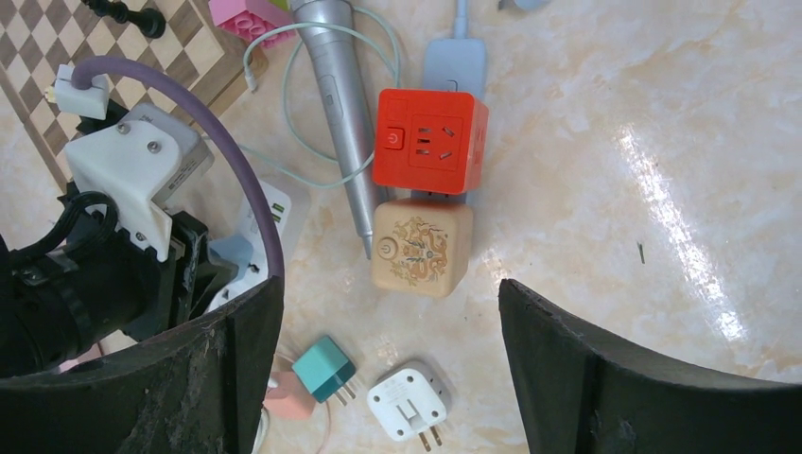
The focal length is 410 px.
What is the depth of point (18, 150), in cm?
50.8
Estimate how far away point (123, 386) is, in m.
0.062
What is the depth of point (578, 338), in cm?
9.0
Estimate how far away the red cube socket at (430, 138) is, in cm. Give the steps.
Actual span ~ 5.9 cm
Opposite edges: (426, 191), (435, 91)
Span in pixels = sqrt((435 - 426)**2 + (191 - 91)**2) = 100 px
Depth = focal length * actual span / span in pixels = 410 * 5.9 / 100 = 24.2 cm
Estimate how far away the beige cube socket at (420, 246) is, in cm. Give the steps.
Actual span ~ 5.8 cm
Opposite edges: (417, 292), (425, 200)
Span in pixels = sqrt((425 - 417)**2 + (292 - 200)**2) = 92 px
Depth = focal length * actual span / span in pixels = 410 * 5.8 / 92 = 25.8 cm
